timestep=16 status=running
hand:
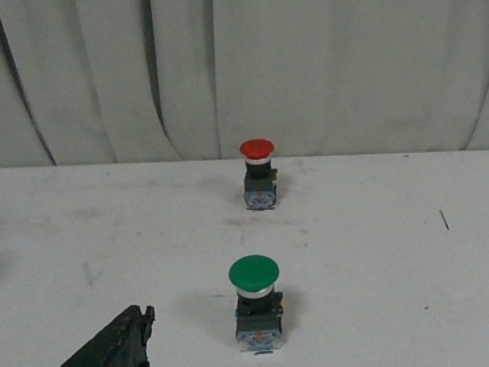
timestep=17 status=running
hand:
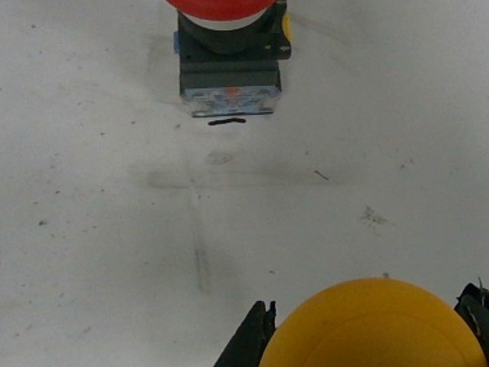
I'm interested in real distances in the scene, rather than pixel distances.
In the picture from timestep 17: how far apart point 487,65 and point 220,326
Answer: 15.4 cm
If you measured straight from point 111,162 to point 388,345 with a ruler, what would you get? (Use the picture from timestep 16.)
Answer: 46.6 cm
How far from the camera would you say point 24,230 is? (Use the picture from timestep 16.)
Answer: 61.7 cm
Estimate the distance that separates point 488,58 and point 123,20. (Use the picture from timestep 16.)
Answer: 42.7 cm
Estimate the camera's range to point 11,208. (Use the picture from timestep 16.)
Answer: 66.2 cm
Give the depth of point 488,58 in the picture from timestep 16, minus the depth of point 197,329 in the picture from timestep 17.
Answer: 41.9 cm
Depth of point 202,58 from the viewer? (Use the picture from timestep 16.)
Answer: 63.4 cm
